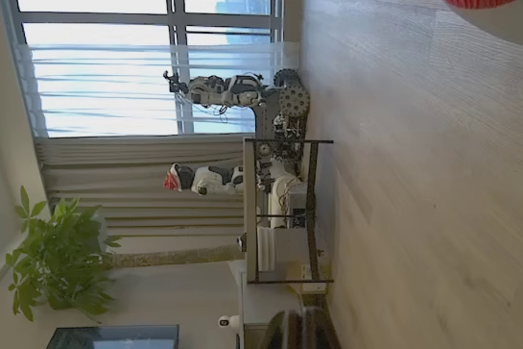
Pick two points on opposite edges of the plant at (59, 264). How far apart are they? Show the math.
Physical size: about 78.0 cm
Opposite edges: (55, 308), (67, 200)
Size in pixels = sqrt((67 - 55)^2 + (308 - 200)^2) = 109 px
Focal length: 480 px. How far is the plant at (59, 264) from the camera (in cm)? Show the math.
Depth = focal length * physical size / size in pixels = 480 * 78.0 / 109 = 343.5 cm
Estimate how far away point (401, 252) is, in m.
1.485
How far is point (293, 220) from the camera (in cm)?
284.1
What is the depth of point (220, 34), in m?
3.650
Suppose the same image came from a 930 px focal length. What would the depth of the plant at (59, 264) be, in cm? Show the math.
Depth = focal length * physical size / size in pixels = 930 * 78.0 / 109 = 665.5 cm
